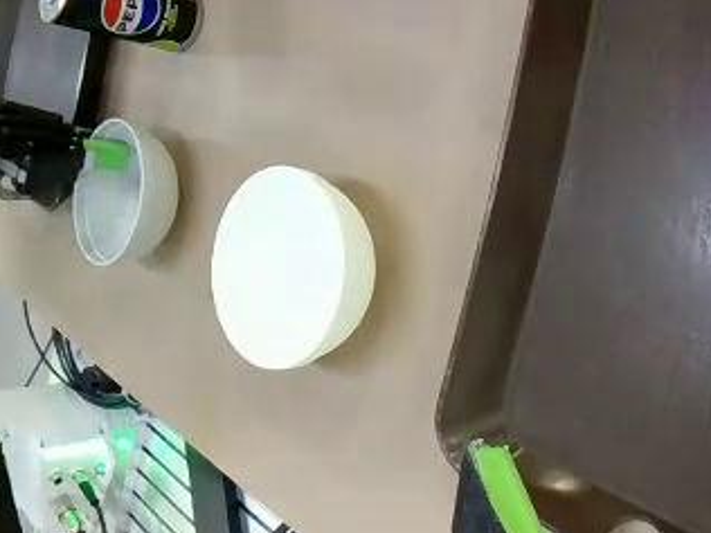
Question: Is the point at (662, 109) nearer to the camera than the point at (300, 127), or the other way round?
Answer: the point at (662, 109)

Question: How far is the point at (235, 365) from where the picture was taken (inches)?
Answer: ~21.6in

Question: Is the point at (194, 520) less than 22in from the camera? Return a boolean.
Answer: false

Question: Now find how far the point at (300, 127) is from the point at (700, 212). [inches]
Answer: ~10.5in

